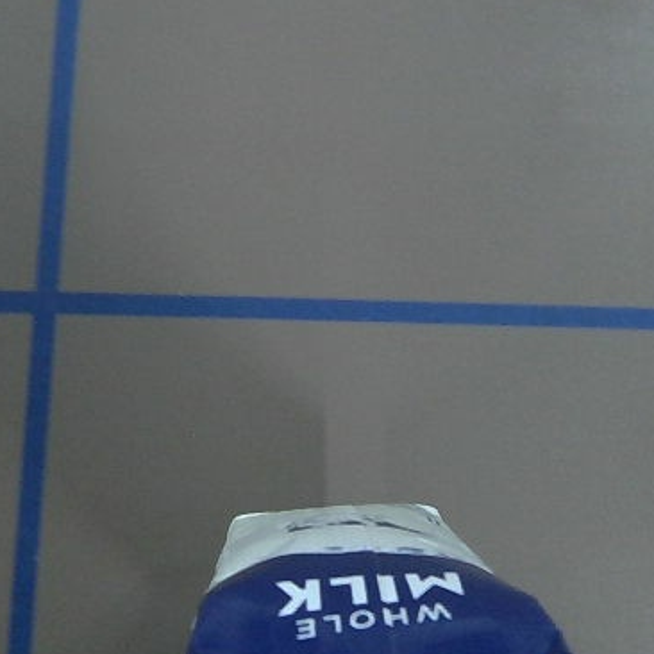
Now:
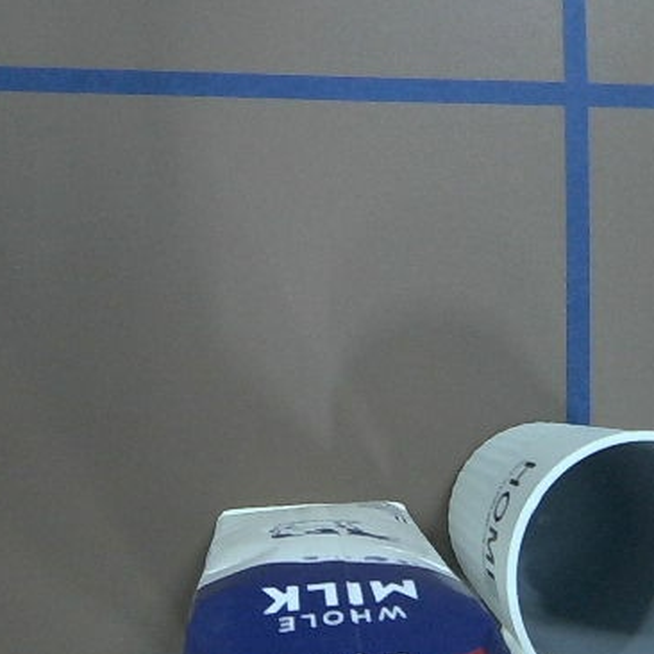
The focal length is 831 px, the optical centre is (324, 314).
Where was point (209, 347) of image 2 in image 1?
[618, 556]
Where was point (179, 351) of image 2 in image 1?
[592, 560]
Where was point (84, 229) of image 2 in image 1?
[509, 450]
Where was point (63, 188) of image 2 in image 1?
[490, 413]
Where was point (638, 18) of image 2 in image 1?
out of view
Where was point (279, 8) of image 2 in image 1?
out of view
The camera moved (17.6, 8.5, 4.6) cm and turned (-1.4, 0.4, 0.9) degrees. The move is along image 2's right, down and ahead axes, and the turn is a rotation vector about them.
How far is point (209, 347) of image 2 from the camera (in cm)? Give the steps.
Match in image 1: (618, 556)
Lens distortion: small
Without the rotation = (618, 556) rotated by (1.4, -0.4, -0.9) degrees = (613, 529)
Parallax in x = 613 - 209 = 404 px
Pixels from centre = 613 - 324 = 289 px
Depth = (focal length × move right - pixels from centre × move ahead) / parallax = (831 × 17.6 - 289 × 4.6) / 404 = (14625.6 - 1329.4) / 404 = 13296.2 / 404 = 32.9 cm
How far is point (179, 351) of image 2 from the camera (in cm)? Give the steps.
Match in image 1: (592, 560)
Lens distortion: small
Without the rotation = (592, 560) rotated by (1.4, -0.4, -0.9) degrees = (587, 533)
Parallax in x = 587 - 179 = 408 px
Pixels from centre = 587 - 324 = 263 px
Depth = (focal length × move right - pixels from centre × move ahead) / parallax = (831 × 17.6 - 263 × 4.6) / 408 = (14625.6 - 1209.8) / 408 = 13415.8 / 408 = 32.9 cm
